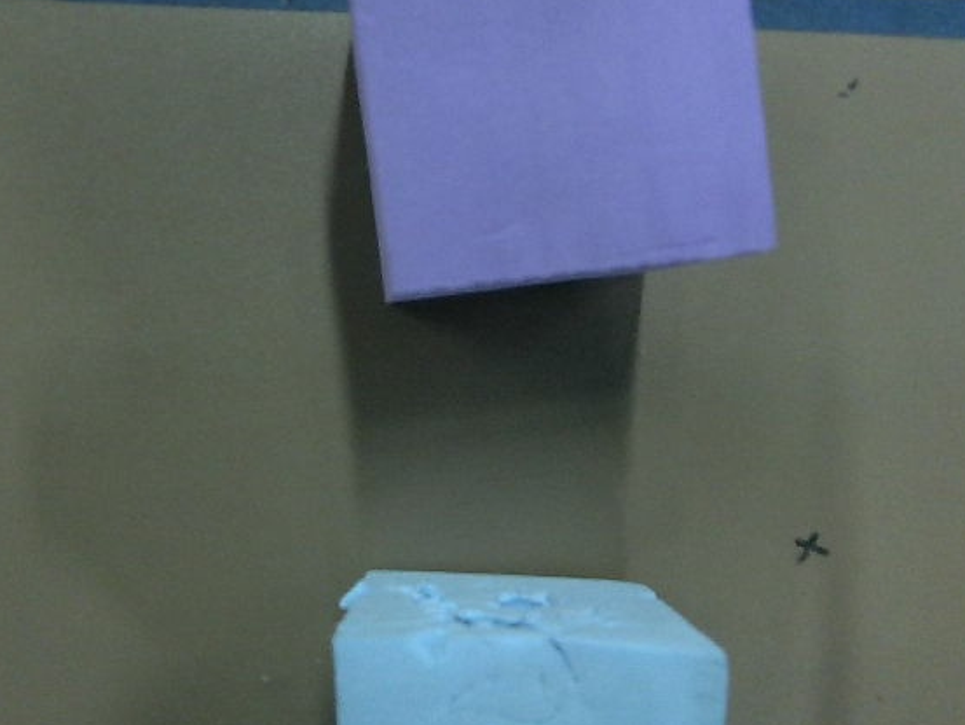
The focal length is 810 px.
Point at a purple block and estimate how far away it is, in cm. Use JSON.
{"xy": [561, 86], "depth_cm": 12.1}
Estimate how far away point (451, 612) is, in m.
0.138
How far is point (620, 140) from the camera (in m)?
0.122
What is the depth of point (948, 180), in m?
0.189
